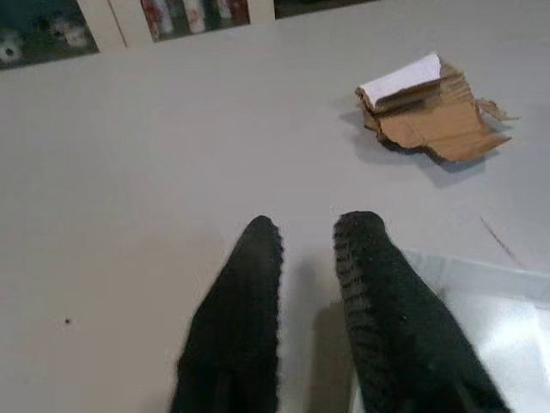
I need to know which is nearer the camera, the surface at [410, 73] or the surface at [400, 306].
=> The surface at [400, 306]
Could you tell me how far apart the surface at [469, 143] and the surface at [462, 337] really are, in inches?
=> 7.7 inches
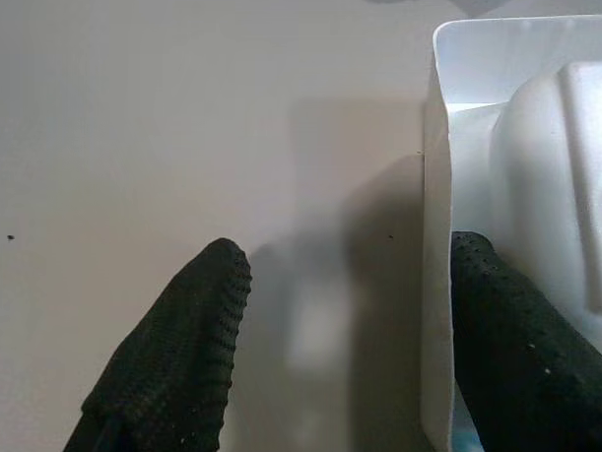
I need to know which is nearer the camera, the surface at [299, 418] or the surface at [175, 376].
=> The surface at [175, 376]
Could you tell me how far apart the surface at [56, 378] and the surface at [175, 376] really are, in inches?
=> 2.9 inches
